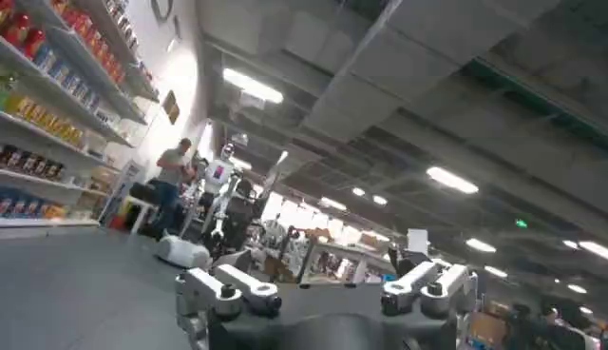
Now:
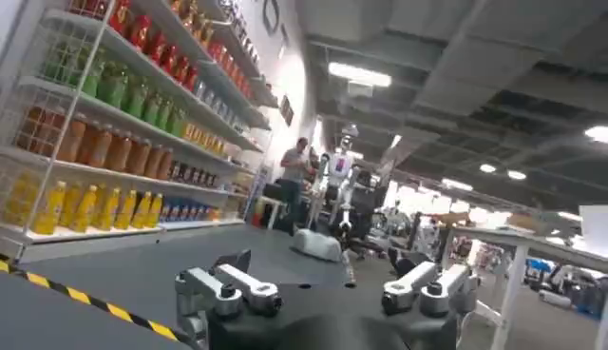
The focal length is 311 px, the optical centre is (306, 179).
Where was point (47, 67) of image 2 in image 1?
out of view
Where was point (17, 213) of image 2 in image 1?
out of view
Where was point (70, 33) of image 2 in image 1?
out of view
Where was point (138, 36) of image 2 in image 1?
out of view
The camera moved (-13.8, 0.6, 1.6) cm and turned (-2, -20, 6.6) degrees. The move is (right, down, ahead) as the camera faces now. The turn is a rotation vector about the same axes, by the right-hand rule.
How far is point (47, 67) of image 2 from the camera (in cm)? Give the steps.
In image 1: out of view, so can't triangulate
Estimated depth ≈ 132.5 cm
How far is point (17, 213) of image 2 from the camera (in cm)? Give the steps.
In image 1: out of view, so can't triangulate
Estimated depth ≈ 130.0 cm
